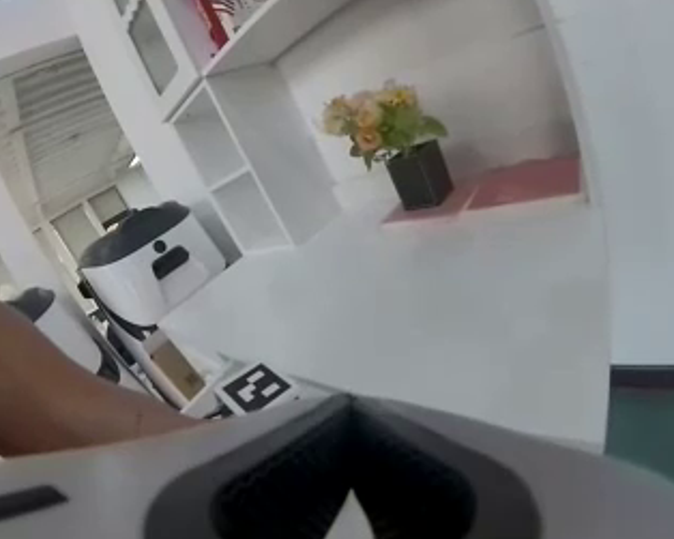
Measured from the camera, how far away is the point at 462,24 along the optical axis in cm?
51.8

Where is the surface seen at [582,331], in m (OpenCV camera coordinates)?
(0.227, 0.062, 0.253)

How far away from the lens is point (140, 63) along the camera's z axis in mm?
798

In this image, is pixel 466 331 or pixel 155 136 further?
pixel 155 136

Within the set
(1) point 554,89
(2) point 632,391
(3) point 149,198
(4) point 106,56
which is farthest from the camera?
(3) point 149,198

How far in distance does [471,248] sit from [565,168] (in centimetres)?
25.7

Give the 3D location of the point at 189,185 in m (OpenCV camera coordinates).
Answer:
(-0.745, -0.411, 1.542)

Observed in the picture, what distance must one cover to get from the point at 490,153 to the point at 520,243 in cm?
32.9

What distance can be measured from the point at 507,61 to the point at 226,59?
2.032 feet

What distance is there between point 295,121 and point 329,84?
15.8cm

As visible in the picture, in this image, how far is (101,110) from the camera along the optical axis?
3012 mm

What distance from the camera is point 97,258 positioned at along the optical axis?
1.154 m

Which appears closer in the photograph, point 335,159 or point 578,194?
point 578,194

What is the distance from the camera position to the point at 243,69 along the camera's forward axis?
77.0 centimetres

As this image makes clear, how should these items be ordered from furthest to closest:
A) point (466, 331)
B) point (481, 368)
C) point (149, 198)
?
point (149, 198), point (466, 331), point (481, 368)

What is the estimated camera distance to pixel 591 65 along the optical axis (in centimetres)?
41.4

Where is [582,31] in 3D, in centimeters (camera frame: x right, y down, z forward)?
(42.6, -41.5, 38.9)

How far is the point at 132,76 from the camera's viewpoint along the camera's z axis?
1.305 meters

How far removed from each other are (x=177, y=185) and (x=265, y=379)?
5.355 feet

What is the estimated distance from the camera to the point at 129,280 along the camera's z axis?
1.163 metres

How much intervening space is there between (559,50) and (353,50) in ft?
1.720

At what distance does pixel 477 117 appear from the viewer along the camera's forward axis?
2.020 feet

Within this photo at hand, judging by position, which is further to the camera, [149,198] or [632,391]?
[149,198]
